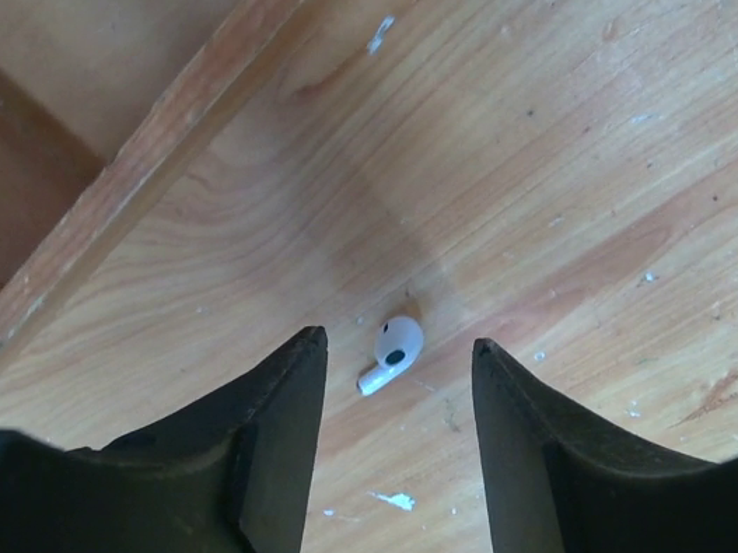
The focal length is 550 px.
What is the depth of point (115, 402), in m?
0.188
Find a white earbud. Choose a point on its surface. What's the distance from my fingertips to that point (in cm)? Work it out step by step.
Where the fingertips would meet: pixel (395, 342), depth ~ 14.9 cm
White earbud: pixel (399, 338), depth ~ 15.5 cm
Ahead = object depth - fingertip depth = 15.5 - 14.9 = 0.6 cm
Right of the fingertips ~ 0.1 cm
Down from the fingertips ~ 0.0 cm
Distance = sqrt(ahead**2 + right**2 + down**2) = sqrt(0.6**2 + 0.1**2 + 0.0**2) = 0.6 cm
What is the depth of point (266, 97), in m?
0.136
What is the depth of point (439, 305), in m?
0.162
